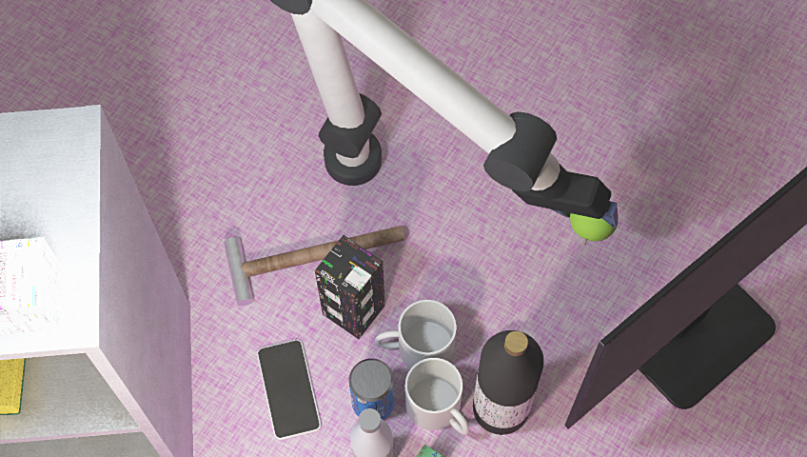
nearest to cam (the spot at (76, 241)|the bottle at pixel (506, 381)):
The spot at (76, 241).
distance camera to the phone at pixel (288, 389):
1.99 meters.
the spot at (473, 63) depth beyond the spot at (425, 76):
0.54 meters.
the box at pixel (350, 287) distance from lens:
1.87 meters.
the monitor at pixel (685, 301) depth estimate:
1.68 meters.
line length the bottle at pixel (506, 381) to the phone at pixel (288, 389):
0.40 meters.
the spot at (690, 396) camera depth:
1.99 meters.
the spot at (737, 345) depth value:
2.02 meters.
